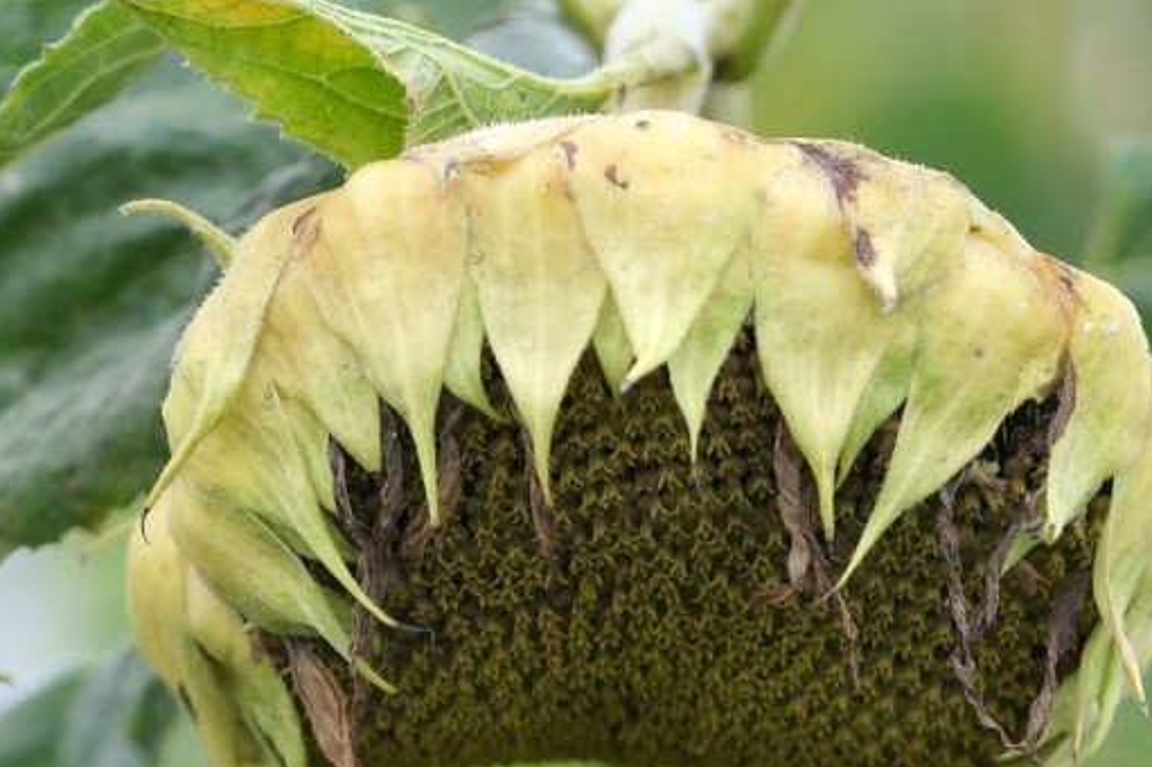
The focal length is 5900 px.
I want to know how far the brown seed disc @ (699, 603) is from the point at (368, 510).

5.0 centimetres.

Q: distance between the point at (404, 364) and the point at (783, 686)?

8.1 centimetres.

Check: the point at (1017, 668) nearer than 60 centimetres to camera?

No.

